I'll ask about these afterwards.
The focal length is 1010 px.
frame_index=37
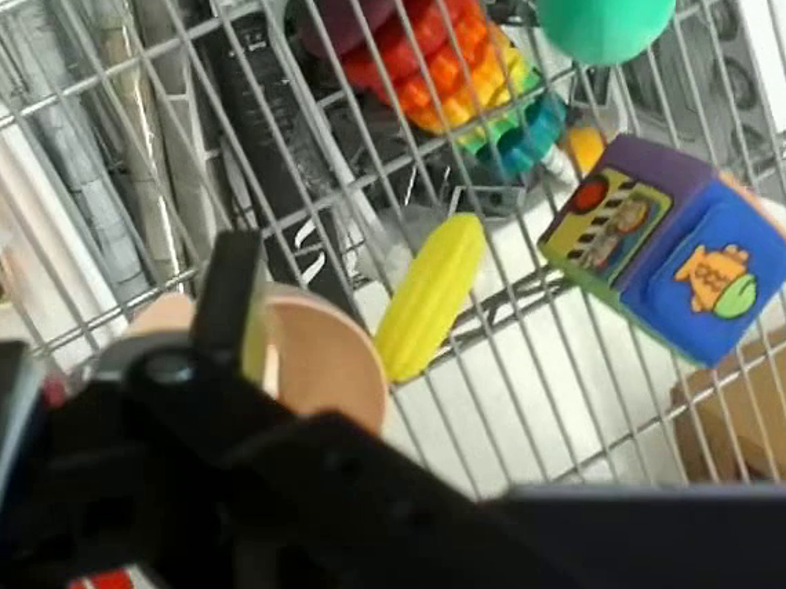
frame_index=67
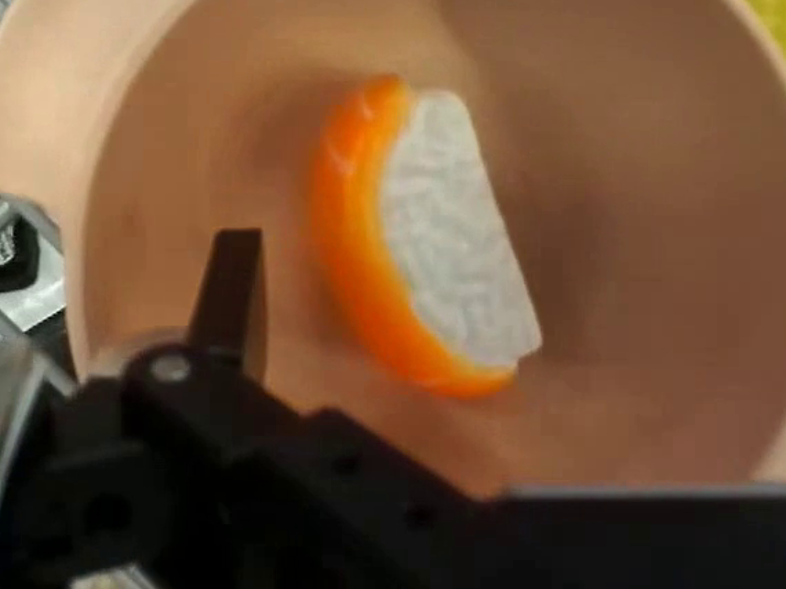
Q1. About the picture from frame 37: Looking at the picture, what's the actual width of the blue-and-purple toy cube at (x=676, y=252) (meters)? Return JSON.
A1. {"result_m": 0.08}

